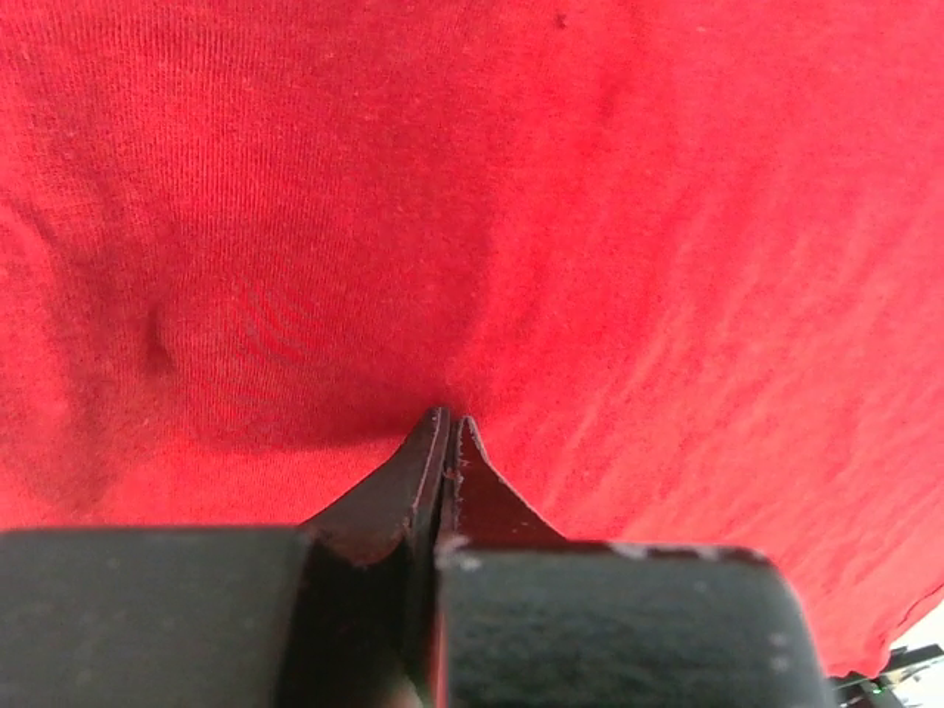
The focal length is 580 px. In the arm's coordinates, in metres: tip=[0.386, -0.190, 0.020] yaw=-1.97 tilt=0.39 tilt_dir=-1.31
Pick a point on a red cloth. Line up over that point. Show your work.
Red cloth: at (634, 235)
Going straight down, the gripper lands at: (449, 427)
Error right in the image: about 0.043 m
Error up in the image: about 0.047 m
Image right, in the arm's axes = (cos(yaw), sin(yaw)) = (cos(-1.97), sin(-1.97)) = (-0.389, -0.921)
Image up, in the arm's axes = (-sin(yaw), cos(yaw)) = (0.921, -0.389)
Move = error right * image right + error up * image up = 0.043 * (-0.389, -0.921) + 0.047 * (0.921, -0.389) = (0.027, -0.058) m
New position = tip + move = (0.386, -0.190) + (0.027, -0.058) = (0.413, -0.248) m
Length of the move = sqrt(0.027^2 + (-0.058)^2) = 0.064 m
Lined up before moving (within 0.02 m)? 0.064 >= 0.02, so no
